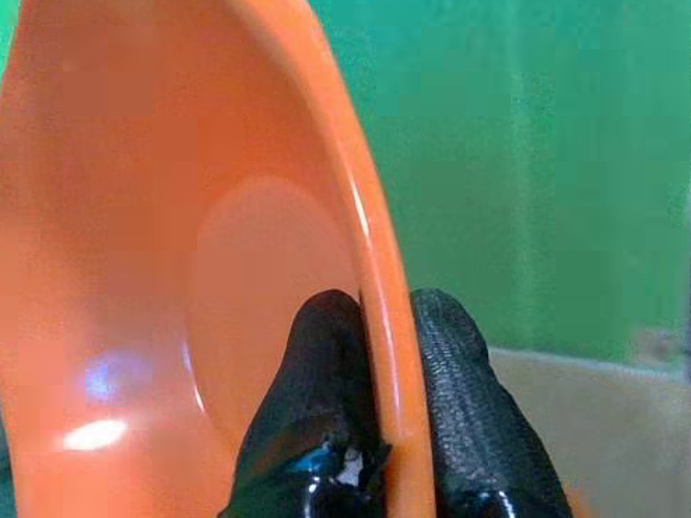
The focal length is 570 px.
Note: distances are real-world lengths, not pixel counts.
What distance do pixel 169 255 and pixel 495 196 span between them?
0.216 metres

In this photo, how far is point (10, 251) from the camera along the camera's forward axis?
188 mm

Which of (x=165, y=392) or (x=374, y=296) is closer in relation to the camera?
(x=374, y=296)

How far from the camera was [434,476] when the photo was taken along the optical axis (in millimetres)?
60

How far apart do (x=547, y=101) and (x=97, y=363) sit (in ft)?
0.809

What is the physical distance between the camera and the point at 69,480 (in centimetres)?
18.4

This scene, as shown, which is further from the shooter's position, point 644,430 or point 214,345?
point 644,430

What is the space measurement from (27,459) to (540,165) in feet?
0.903

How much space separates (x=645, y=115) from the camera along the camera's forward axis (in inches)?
10.85

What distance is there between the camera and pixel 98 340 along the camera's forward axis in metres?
0.190

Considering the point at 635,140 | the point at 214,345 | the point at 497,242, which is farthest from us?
the point at 497,242

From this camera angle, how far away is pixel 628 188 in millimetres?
294

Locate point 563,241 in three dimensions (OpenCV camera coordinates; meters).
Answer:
(0.124, -0.010, 0.326)

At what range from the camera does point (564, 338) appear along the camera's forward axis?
0.356 m

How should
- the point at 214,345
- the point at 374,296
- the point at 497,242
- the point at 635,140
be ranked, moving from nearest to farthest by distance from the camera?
the point at 374,296
the point at 214,345
the point at 635,140
the point at 497,242

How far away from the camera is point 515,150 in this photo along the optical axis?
0.316 metres

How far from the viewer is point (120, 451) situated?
188 mm

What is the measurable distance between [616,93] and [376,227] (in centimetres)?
26.2

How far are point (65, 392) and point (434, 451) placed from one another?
0.553 ft

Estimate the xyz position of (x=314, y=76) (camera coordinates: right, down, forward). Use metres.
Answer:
(-0.004, -0.020, 0.062)

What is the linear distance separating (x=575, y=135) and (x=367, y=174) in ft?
0.874

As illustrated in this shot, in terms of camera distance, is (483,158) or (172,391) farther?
(483,158)

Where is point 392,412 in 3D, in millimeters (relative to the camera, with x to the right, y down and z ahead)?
(5, 17, 61)
